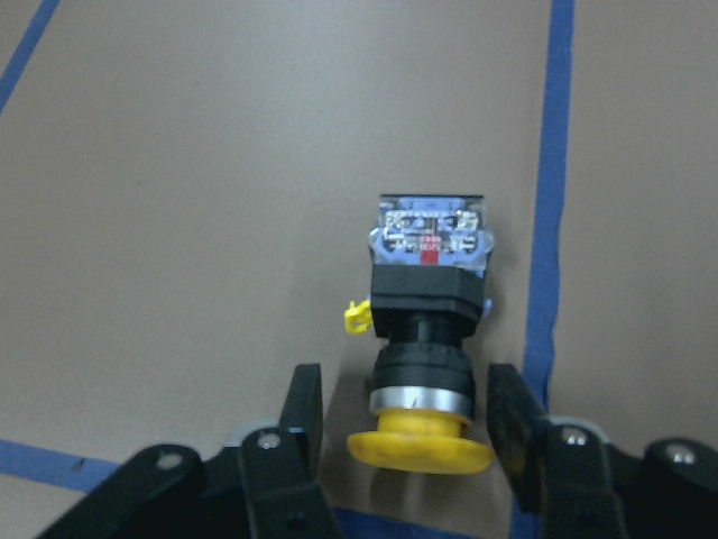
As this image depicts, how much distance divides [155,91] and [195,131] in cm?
3.3

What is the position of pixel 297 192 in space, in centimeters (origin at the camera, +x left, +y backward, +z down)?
(2.7, -20.1, -2.9)

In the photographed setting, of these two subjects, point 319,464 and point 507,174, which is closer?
point 319,464

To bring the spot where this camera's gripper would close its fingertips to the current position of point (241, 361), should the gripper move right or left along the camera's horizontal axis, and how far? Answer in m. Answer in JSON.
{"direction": "left", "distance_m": 0.054}

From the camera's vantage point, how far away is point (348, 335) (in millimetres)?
177

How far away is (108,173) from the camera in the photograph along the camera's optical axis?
216 millimetres

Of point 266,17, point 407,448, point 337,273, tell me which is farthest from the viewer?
point 266,17

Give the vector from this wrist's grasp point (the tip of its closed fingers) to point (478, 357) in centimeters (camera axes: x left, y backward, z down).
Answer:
(-2.4, -1.0, -1.0)

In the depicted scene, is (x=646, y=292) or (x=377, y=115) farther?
(x=377, y=115)

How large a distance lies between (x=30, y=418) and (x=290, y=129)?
0.140 metres

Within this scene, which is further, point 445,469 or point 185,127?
point 185,127

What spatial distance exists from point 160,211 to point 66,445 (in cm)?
8.9

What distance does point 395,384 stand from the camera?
139 millimetres

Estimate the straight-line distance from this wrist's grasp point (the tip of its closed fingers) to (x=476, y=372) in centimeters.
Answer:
2.5

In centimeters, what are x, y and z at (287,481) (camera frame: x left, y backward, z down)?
(1.4, -9.4, 3.8)

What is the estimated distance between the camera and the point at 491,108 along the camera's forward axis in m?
0.207

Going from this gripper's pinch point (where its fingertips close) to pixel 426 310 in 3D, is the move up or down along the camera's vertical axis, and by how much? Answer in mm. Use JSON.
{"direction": "up", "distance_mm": 27}

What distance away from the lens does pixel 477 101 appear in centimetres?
20.9

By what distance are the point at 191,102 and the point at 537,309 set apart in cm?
16.6

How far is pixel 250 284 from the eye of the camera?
7.41 inches

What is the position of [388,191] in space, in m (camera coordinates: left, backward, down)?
(-0.008, -0.197, -0.029)

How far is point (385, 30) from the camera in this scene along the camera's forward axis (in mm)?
229

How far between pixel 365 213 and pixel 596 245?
0.081 metres

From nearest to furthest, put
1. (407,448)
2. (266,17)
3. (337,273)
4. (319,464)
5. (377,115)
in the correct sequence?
(407,448), (319,464), (337,273), (377,115), (266,17)

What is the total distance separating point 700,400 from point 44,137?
10.59 inches

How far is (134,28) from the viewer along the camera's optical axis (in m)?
0.249

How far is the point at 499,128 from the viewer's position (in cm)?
20.2
